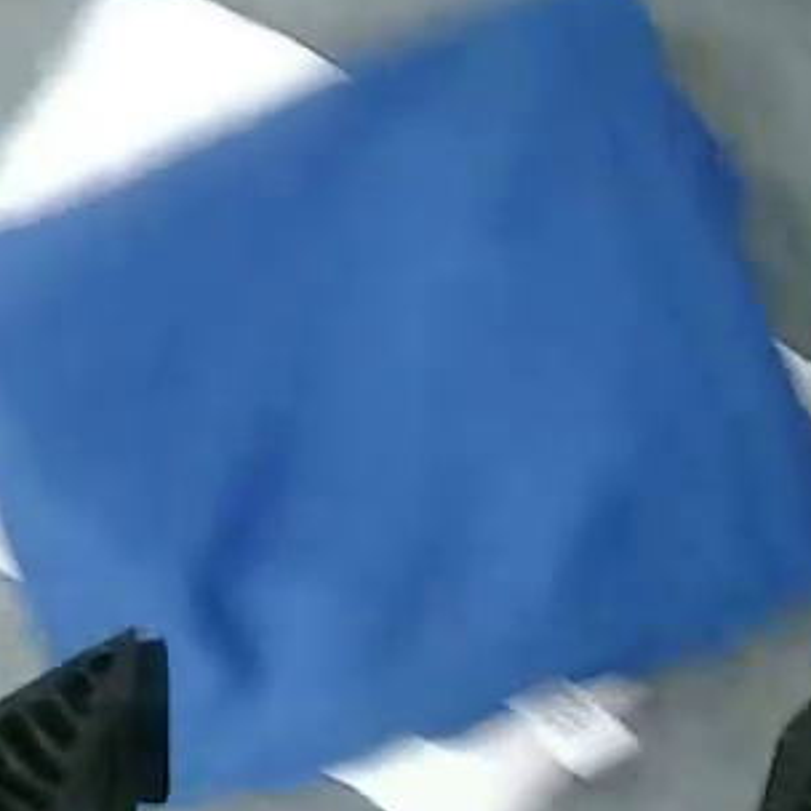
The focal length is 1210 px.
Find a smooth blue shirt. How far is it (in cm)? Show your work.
Location: (388, 366)
Edges: (12, 532), (750, 272)
Span in pixels = sqrt((750 - 12)^2 + (532 - 272)^2) = 782 px
Physical span: about 16.3 cm
Depth = focal length * physical span / span in pixels = 1210 * 16.3 / 782 = 25.2 cm
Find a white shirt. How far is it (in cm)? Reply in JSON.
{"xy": [70, 81], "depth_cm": 28.9}
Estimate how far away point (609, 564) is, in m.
0.24
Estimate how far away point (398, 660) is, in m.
0.25
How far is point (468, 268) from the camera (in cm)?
25.4
